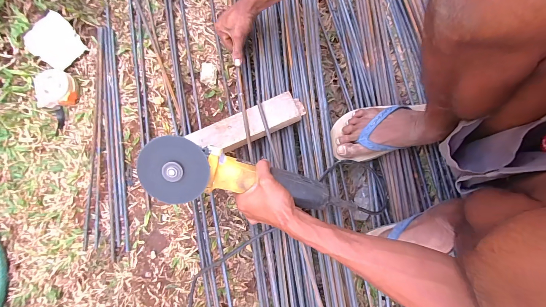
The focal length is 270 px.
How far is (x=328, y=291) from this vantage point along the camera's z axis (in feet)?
1.591

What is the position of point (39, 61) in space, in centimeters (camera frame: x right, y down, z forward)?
(-54.9, -21.6, 62.4)

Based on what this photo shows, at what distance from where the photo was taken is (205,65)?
61.5cm

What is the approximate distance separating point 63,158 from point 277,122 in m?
0.508

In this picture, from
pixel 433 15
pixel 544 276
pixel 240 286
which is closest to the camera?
pixel 544 276

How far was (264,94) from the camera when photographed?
56.6cm

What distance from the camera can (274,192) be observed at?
15.44 inches

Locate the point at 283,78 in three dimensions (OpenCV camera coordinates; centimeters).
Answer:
(2.3, -16.7, 58.9)

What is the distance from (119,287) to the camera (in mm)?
563

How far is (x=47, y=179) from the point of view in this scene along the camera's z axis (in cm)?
61.4

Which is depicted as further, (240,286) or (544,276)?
(240,286)

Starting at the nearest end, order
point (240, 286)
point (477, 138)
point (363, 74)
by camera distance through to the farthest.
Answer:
1. point (477, 138)
2. point (240, 286)
3. point (363, 74)

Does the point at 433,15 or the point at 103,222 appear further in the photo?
the point at 103,222

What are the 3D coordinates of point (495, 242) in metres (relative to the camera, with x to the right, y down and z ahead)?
(0.129, 0.052, 0.154)

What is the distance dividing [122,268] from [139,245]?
59 millimetres

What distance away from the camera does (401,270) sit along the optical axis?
0.319 metres

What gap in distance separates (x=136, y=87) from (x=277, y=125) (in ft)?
1.192

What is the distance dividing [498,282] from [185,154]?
0.352m

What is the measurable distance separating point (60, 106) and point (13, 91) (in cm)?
12.6

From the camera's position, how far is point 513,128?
29.0 centimetres

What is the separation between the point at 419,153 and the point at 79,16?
861 mm

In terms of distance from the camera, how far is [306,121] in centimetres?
53.5

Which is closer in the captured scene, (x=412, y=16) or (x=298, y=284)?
(x=298, y=284)
